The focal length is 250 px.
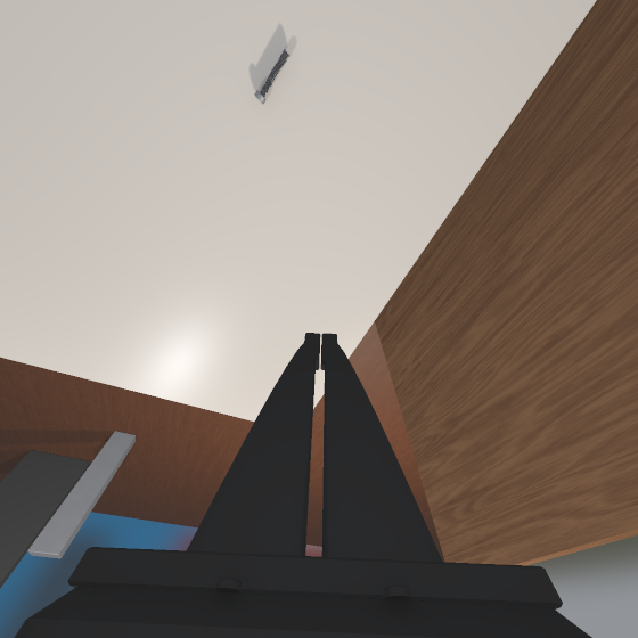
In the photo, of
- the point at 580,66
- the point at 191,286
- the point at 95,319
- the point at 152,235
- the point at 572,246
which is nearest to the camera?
the point at 152,235

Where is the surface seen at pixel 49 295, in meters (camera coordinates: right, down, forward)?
(-0.360, -0.031, 0.335)

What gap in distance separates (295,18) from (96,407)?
8.179ft

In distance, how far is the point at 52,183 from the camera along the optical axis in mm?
258

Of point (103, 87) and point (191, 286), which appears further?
point (191, 286)

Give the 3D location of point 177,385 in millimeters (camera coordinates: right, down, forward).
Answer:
(-246, 116, 434)

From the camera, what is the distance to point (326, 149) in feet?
0.78

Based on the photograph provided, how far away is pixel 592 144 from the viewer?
459mm

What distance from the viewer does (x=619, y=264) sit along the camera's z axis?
364mm

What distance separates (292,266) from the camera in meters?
0.31

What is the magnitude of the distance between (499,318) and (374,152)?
17.75 inches

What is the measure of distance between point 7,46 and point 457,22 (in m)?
0.36

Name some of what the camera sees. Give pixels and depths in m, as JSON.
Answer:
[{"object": "bolt", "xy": [271, 76], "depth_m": 0.205}]

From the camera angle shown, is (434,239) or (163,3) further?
(434,239)

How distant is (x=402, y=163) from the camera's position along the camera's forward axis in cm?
24.4

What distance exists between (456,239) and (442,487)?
2.089ft

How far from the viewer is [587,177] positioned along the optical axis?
448mm

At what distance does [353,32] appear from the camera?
0.640 ft
